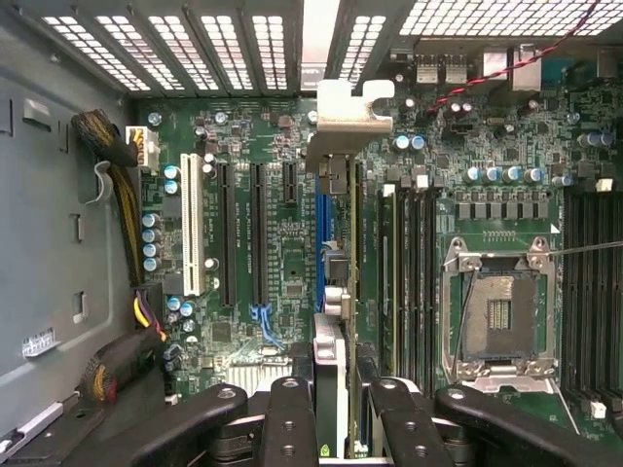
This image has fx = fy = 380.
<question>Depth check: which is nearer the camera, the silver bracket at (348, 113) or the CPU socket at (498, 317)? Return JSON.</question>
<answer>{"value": "silver bracket"}</answer>
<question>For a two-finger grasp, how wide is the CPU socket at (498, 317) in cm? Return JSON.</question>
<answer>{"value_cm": 7.7}</answer>
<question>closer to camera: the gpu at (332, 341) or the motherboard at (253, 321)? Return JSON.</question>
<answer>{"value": "gpu"}</answer>
